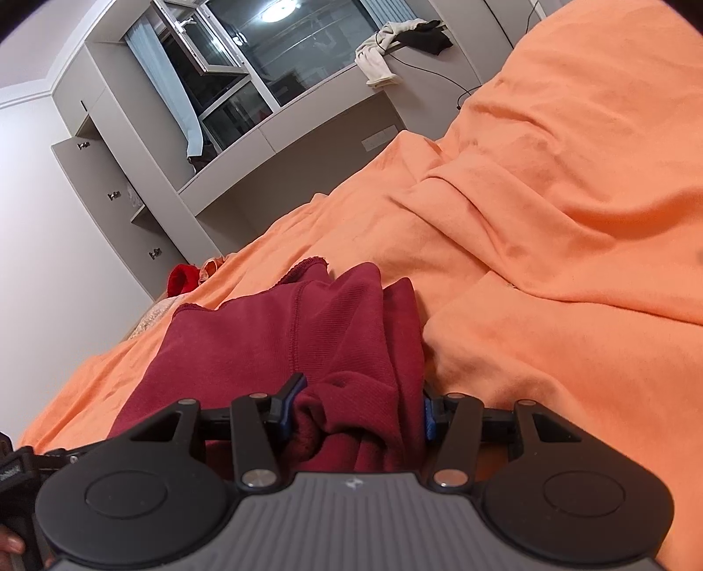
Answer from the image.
What is the true 3D distance from point x=316, y=321 to point x=95, y=370 in centimeters? Answer in JSON.
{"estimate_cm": 87.4}
For point x=237, y=205 and point x=589, y=105, whose distance to the camera is larger? Answer in JSON.
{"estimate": "point x=237, y=205"}
Where along the depth axis is point x=271, y=99, counting from the camera in centimeters? Answer in JSON.
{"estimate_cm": 195.7}
Which has the lower depth value, point x=95, y=370 or point x=367, y=237? Answer in JSON.
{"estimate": "point x=367, y=237"}
Tell me the distance between point x=271, y=99 and point x=367, y=237. Use centimeters. Answer in JSON.
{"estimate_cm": 228.8}
Please determine how far apart point x=237, y=205 and point x=589, y=105 are. Use centimeters. Answer in JSON.
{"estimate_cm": 239.9}
